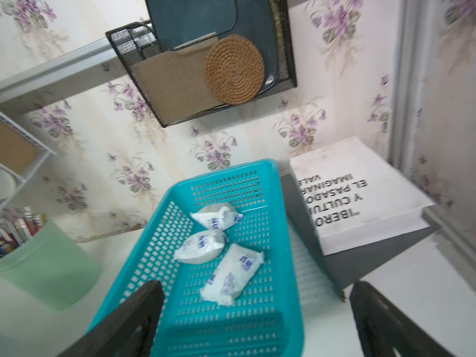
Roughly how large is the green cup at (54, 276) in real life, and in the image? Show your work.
Real size ≈ 15.1 cm
Opposite edges: (21, 245), (78, 299)
Size in pixels = √((78 − 21)² + (299 − 245)²) = 79 px
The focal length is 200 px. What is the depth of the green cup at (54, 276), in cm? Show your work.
Distance from the camera = focal length × real size ÷ size in pixels = 200 × 15.1 ÷ 79 = 38.2 cm
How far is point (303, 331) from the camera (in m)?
0.183
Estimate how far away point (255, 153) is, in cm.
52.4
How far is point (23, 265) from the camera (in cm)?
35.6
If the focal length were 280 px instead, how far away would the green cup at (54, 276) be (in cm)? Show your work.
Distance from the camera = focal length × real size ÷ size in pixels = 280 × 15.1 ÷ 79 = 53.5 cm
